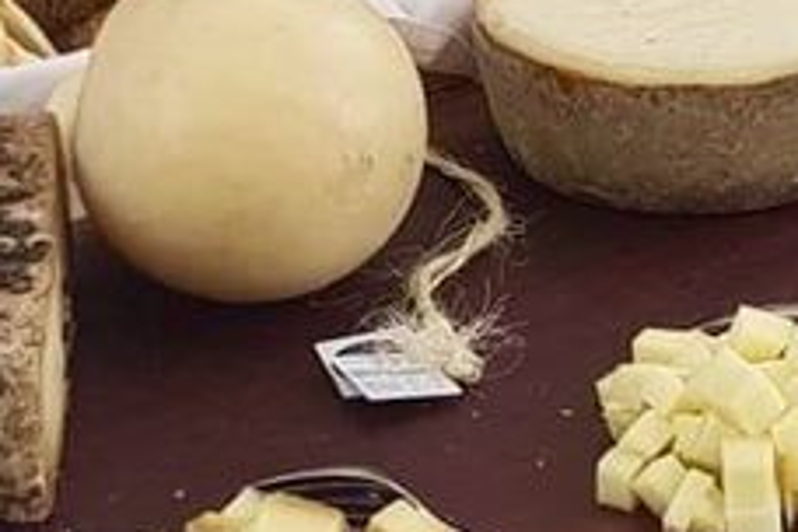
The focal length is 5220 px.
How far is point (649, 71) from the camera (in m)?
2.33
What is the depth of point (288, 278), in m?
2.24
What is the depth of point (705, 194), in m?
2.33
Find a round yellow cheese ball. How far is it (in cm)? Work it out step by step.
Position in the image: (246, 127)
Endpoints: (82, 92), (421, 166)
Size in the image = sqrt((421 - 82)^2 + (166 - 92)^2) = 347 px
Real size ≈ 14.8 cm
Distance from the camera = focal length * real size / size in the image = 5220 * 14.8 / 347 = 222.6 cm
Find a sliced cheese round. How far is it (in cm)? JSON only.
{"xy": [694, 68], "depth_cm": 232.6}
